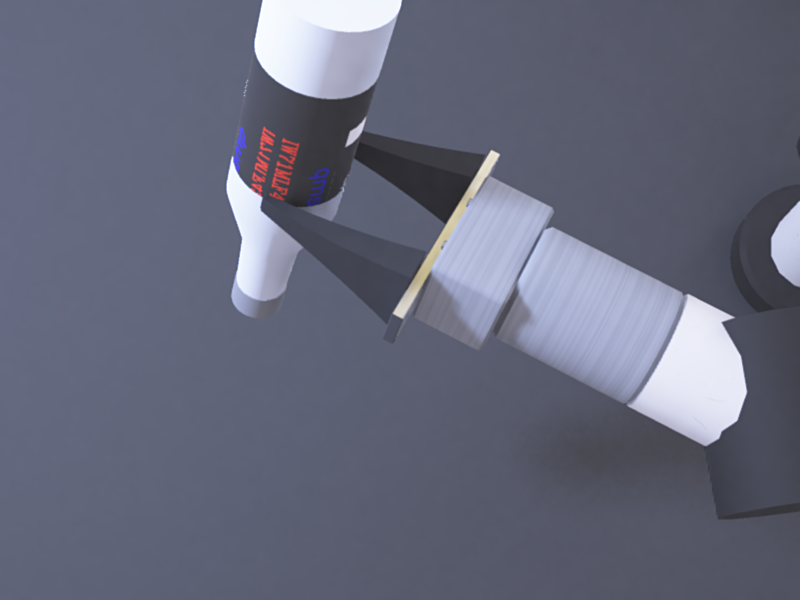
| the bottle at (300, 127) ↔ the point at (273, 245) distance (mm) | 93 |
| the bottle at (300, 127) z distance from camera (mm) | 572 |
| viewer distance to the point at (437, 90) (mm) | 1007 |
| the point at (273, 245) distance to camera (mm) | 647 |
| lens-to-point at (772, 14) distance (mm) | 1024 |
| the point at (8, 18) z-depth (mm) | 1024 |
| distance the point at (772, 14) to the point at (99, 194) (mm) | 572 |
| distance from camera to the point at (789, 302) (mm) | 924 |
